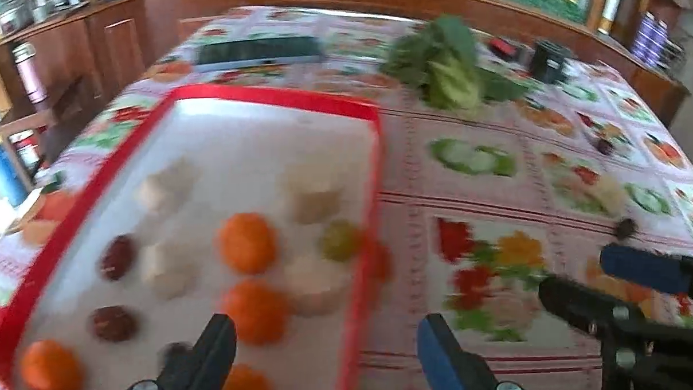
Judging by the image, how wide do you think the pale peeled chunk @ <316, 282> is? Looks like 3.3cm.
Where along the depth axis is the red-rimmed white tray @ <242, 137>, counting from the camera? Maybe 29.1cm.
